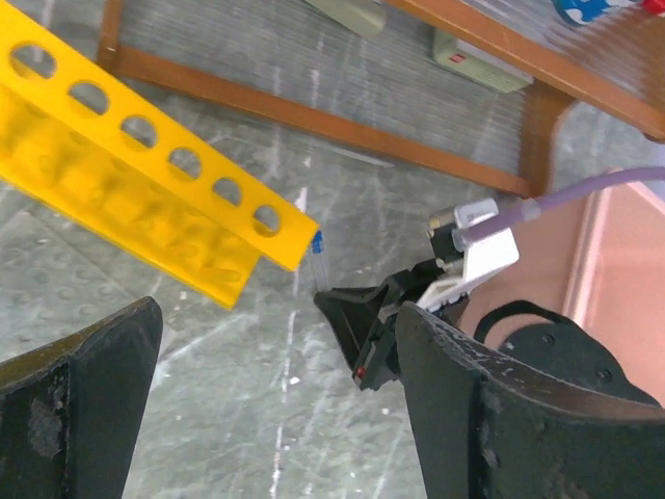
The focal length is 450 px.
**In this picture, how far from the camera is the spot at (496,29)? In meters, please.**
0.31 meters

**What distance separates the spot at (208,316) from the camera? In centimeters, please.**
37 centimeters

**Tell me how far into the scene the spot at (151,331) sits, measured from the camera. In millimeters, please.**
133 millimeters

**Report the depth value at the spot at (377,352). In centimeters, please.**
32 centimeters

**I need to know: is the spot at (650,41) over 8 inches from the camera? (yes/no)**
yes

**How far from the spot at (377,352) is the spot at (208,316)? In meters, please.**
0.14 meters

